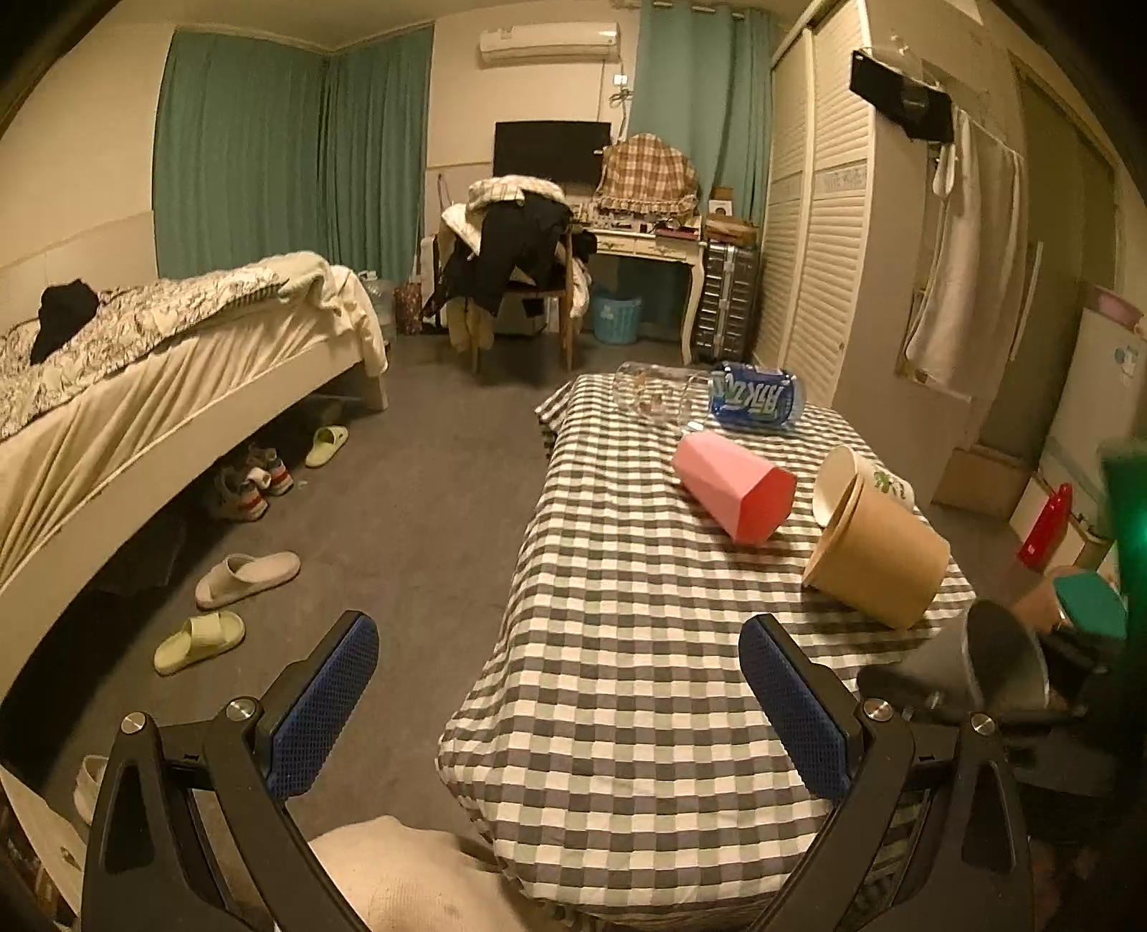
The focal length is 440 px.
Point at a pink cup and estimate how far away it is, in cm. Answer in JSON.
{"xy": [734, 488], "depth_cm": 29.0}
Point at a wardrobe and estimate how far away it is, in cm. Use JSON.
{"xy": [818, 214], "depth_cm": 135.4}
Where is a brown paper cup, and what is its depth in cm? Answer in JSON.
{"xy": [878, 555], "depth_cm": 21.6}
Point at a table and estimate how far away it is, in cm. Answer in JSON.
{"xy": [616, 645], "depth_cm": 23.8}
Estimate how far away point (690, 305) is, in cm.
215.9
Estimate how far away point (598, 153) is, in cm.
207.5
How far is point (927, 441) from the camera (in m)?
1.150
